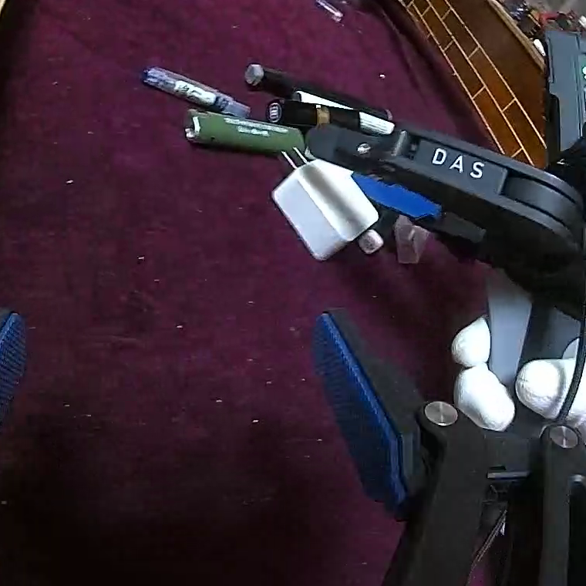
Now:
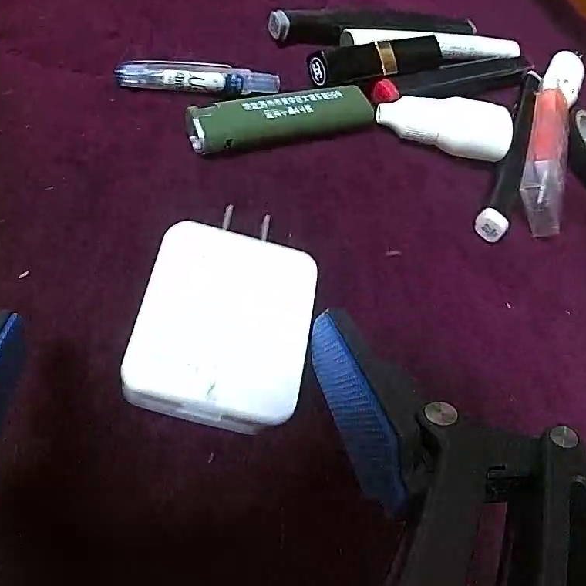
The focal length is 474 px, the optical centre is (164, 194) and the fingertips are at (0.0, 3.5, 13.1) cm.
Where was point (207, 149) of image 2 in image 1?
[197, 139]
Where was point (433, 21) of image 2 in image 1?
[361, 104]
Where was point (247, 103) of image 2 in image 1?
[227, 118]
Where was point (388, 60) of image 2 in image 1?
[323, 119]
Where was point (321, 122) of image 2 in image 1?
[272, 145]
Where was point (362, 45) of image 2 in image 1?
[307, 103]
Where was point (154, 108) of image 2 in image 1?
[163, 104]
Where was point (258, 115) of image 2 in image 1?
[233, 127]
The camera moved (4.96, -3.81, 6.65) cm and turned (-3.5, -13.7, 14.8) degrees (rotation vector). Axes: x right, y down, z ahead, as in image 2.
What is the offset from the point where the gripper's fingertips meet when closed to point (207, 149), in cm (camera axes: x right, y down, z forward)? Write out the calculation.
In image 1: (197, 139)
Lens distortion: small
Without the rotation = (197, 139) rotated by (3.5, 13.7, -14.8) degrees = (294, 84)
Disparity in x = 294 - 207 = 87 px
Pixels from centre = 294 - 164 = 130 px
Depth = (focal length * move right - pixels from centre * move ahead) / disparity = (474 * 4.96 - 130 * 6.65) / 87 = (2351.04 - 864.5) / 87 = 1486.54 / 87 = 17.1 cm
Right of the camera = (x - centre x) * depth / focal length = (207 - 164) * 17.1 / 474 = 1.6 cm
Down from the camera = (y - centre y) * depth / focal length = (149 - 194) * 17.1 / 474 = -1.6 cm
From the fingertips = (right, down, depth) - fingertips = (1.6, -1.6, 17.1) - (0.0, 3.5, 13.1) = (1.6, -5.1, 4.0) cm
Is that point where the fingertips would close? no
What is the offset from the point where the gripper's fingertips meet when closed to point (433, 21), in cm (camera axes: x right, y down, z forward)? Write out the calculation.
In image 1: (361, 104)
Lens distortion: too large to triangulate
Depth by eye: about 22.8 cm
Right of the camera: about 15.5 cm
Down from the camera: about -10.0 cm
From the fingertips = (right, down, depth) - fingertips = (15.5, -10.0, 22.8) - (0.0, 3.5, 13.1) = (15.5, -13.5, 9.7) cm
Is that point where the fingertips would close? no
